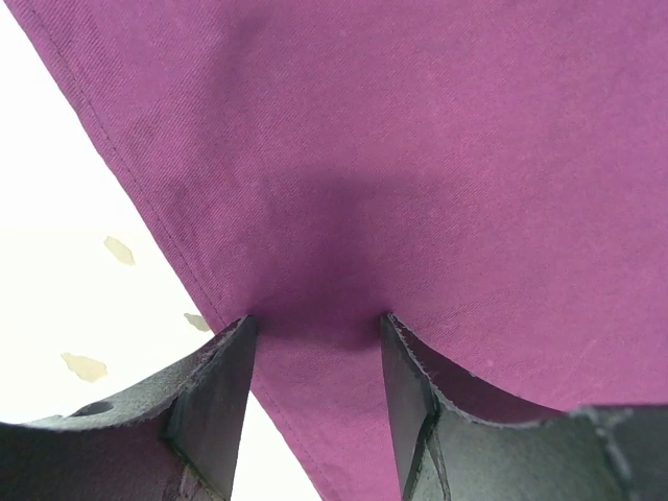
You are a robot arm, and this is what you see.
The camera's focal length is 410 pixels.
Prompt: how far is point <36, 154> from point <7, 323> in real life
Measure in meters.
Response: It comes to 0.072 m.

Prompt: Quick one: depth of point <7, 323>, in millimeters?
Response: It's 155 mm away.

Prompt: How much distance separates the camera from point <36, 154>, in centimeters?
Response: Close to 12.7 cm.

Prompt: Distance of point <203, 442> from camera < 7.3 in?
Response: yes

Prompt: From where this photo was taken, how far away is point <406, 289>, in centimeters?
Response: Around 14.3 cm.

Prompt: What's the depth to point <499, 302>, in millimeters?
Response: Maybe 146 mm.

